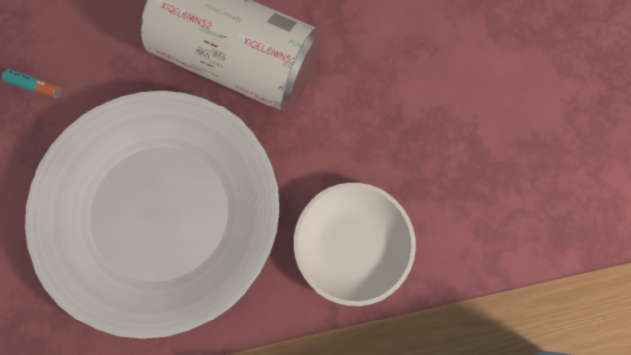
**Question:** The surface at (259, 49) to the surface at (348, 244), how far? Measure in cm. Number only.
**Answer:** 15.4

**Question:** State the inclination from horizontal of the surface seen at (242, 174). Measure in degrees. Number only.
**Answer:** 28

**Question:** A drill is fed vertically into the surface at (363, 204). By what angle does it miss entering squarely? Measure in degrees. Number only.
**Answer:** 40

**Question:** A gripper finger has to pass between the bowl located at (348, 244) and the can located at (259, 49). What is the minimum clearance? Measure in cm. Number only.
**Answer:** 6.7

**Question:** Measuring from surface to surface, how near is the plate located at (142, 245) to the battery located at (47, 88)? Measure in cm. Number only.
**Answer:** 3.8

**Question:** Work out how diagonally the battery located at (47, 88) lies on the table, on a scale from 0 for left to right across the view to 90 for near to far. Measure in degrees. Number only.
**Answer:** 19

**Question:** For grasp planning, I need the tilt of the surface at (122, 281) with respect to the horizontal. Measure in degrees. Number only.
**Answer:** 24

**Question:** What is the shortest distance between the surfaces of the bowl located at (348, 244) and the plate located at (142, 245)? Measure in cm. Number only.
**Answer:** 1.3

